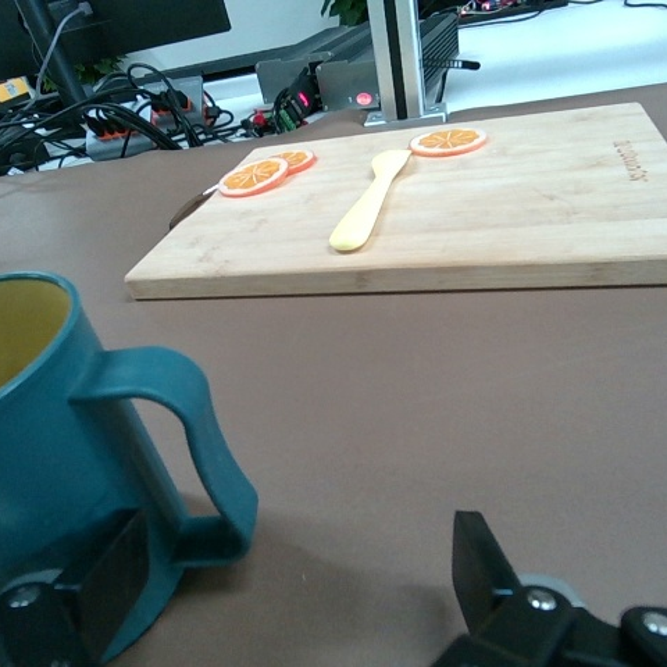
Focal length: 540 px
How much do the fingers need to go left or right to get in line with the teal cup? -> That's 5.4 centimeters to the left.
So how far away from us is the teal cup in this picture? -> Close to 10.9 centimeters.
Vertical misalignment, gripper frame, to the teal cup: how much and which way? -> The teal cup is 4.5 centimeters up.
